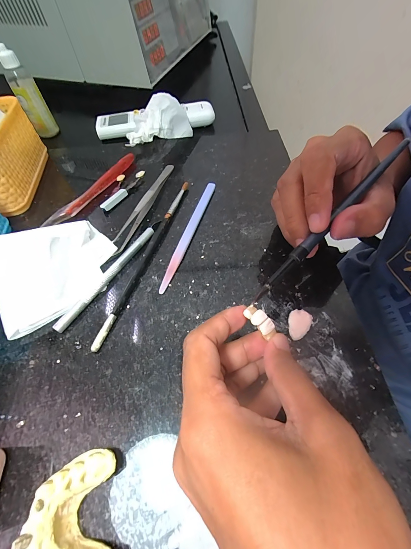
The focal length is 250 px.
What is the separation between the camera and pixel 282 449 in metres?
0.091

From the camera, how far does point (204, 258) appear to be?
0.727 ft

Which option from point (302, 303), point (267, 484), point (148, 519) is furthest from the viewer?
point (302, 303)

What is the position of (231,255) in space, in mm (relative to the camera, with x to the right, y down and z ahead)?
(23, -17, 222)

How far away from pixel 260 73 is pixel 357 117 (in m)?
0.569

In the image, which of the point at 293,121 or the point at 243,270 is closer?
the point at 243,270

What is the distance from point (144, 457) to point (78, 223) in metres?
0.202

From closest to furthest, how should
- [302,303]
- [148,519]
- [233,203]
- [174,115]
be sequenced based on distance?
[148,519] < [302,303] < [233,203] < [174,115]

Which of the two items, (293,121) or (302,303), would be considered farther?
(293,121)

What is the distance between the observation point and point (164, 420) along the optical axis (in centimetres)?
15.5

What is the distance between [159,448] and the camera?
146 millimetres

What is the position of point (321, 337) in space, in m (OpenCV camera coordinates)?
(0.083, 0.045, 0.177)

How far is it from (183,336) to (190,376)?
2.77 inches

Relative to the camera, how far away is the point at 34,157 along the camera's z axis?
0.292 metres

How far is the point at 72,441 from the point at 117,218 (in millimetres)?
191

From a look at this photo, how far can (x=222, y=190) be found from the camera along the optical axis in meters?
0.271

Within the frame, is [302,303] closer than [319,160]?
No

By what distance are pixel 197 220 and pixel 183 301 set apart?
0.290 ft

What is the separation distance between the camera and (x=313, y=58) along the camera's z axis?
3.119 feet

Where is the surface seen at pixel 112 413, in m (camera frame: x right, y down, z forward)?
(-0.059, 0.088, 0.158)

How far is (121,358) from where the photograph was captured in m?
0.177

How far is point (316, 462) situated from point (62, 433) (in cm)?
14.7

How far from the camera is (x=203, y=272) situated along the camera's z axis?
0.702 feet
